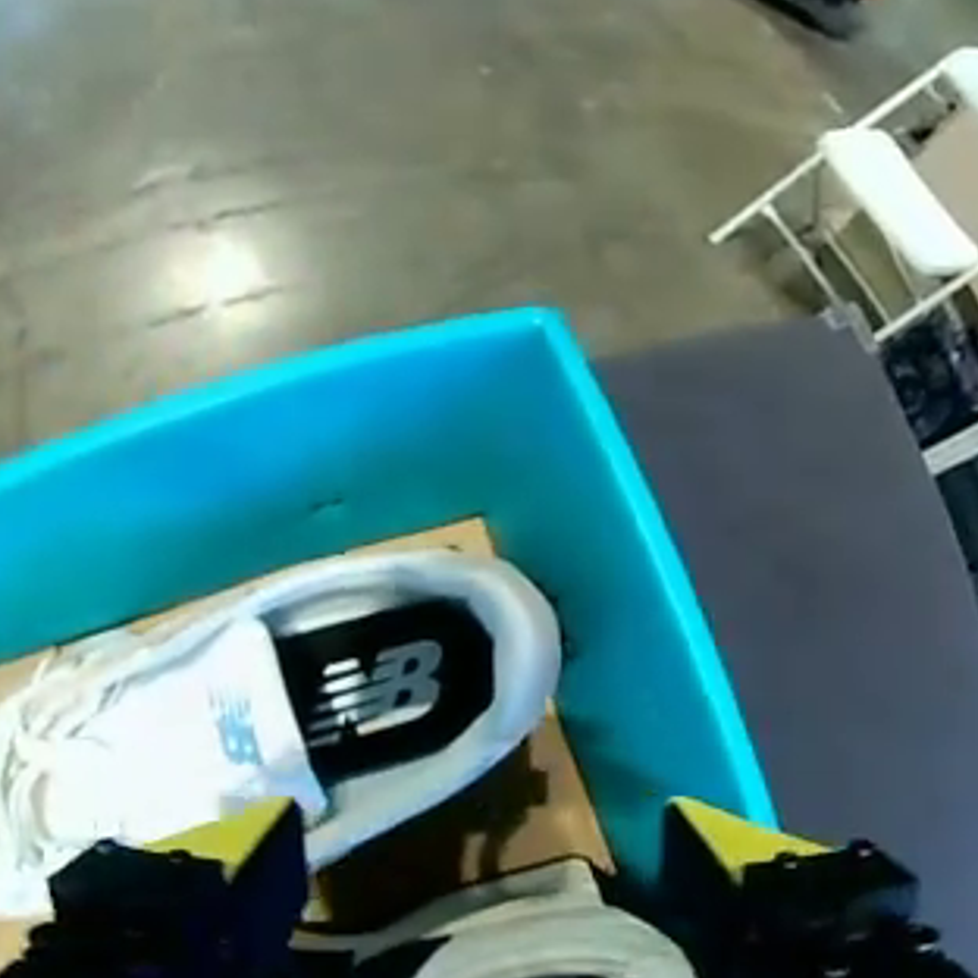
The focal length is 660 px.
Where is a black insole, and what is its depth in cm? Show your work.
Location: (387, 684)
Edges: (375, 614), (414, 756)
Span in pixels = √((414 - 375)² + (756 - 614)²) = 147 px
Physical span ≈ 4.3 cm
Depth = focal length · physical span / span in pixels = 660 · 4.3 / 147 = 19.3 cm
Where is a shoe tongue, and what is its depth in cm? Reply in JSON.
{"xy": [199, 741], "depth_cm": 16.0}
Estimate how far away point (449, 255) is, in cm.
128.1
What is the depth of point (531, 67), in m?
1.50
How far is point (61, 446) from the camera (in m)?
0.15
